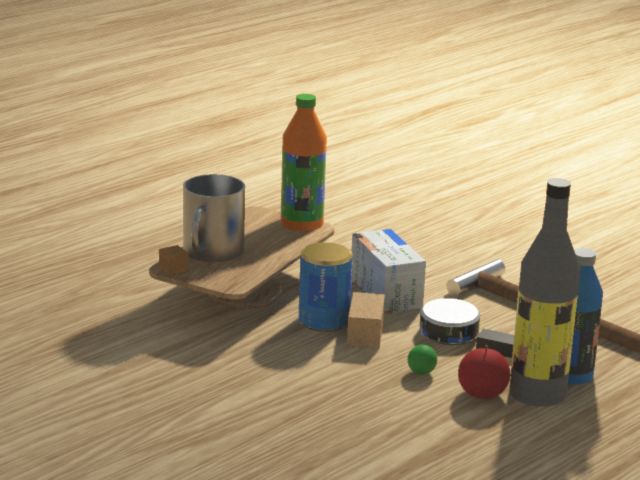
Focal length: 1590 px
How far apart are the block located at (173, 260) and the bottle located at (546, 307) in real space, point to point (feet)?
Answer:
1.8ft
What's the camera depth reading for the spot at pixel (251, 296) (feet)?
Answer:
7.7ft
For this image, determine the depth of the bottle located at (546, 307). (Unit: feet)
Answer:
6.6ft
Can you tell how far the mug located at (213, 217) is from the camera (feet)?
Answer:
7.4ft
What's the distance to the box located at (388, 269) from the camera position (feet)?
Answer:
7.5ft
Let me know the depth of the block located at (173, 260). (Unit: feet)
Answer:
7.3ft
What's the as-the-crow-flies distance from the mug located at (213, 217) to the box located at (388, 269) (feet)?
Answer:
0.9ft
